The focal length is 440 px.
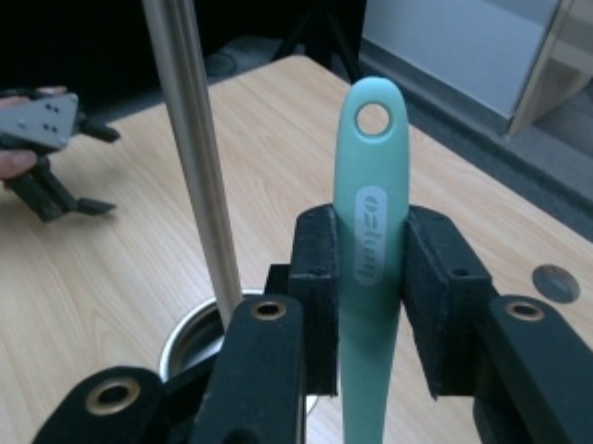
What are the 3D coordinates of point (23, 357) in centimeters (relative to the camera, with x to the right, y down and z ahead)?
(-23.9, 11.9, 40.4)

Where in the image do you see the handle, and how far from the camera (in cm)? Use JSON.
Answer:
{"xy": [369, 235], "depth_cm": 9.8}

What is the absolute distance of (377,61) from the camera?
1889 millimetres

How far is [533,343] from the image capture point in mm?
59

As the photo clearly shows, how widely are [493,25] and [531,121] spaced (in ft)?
1.345

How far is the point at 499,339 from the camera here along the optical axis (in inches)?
2.47

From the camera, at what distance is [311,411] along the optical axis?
0.366 metres

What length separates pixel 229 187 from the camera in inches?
21.46

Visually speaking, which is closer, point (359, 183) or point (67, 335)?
point (359, 183)

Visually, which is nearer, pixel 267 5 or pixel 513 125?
pixel 513 125

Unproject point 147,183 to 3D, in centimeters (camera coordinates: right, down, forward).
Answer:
(-18.3, -4.9, 55.3)

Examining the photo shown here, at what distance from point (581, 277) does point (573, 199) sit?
1.114m

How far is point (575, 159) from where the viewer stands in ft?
4.813

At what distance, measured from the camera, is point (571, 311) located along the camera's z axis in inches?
16.51

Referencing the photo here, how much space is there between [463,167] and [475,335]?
535 millimetres

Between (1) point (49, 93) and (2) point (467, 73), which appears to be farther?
(2) point (467, 73)

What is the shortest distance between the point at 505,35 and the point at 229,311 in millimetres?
1453

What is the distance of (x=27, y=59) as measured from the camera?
134.9cm
